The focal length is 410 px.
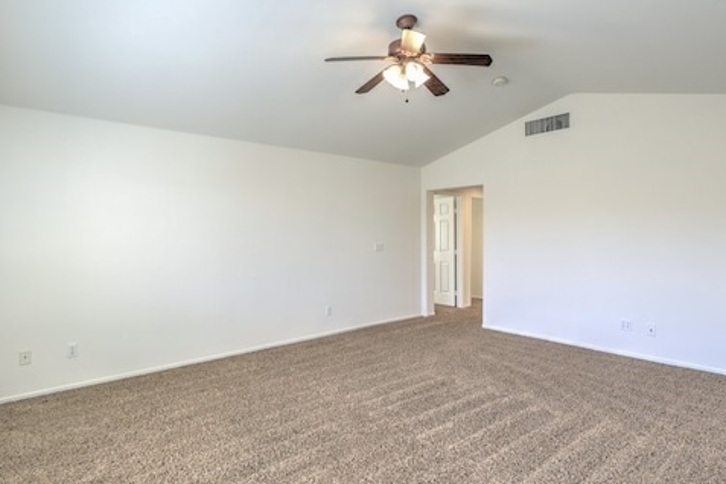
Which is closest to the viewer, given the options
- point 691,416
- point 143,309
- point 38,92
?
point 691,416

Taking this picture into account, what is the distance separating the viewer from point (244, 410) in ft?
11.0

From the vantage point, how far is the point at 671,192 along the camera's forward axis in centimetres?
400

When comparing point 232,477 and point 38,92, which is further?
point 38,92

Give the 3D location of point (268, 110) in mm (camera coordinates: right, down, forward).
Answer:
(-917, -1312, 4174)

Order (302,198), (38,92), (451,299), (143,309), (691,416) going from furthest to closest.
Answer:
(451,299) → (302,198) → (143,309) → (38,92) → (691,416)

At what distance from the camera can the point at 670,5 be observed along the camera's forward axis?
2.38m

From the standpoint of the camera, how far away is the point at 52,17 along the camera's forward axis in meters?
2.65

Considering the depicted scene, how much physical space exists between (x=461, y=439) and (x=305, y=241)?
129 inches

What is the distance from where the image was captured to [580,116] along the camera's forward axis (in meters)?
4.63

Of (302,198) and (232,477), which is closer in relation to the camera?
(232,477)

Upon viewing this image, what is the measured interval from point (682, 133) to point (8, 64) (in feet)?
18.9

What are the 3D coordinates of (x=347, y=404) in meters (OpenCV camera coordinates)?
(-0.11, 1.31, 3.36)

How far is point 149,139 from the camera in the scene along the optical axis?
424cm

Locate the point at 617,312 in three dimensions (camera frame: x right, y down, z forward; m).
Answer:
(2.91, 0.81, 4.45)

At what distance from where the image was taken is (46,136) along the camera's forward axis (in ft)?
12.3

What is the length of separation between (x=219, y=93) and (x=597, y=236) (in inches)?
169

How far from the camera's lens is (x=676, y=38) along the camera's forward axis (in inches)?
109

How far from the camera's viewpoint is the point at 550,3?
8.57ft

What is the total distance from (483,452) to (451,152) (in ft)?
14.9

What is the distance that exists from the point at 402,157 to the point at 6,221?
437cm

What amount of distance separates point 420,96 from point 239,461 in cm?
357
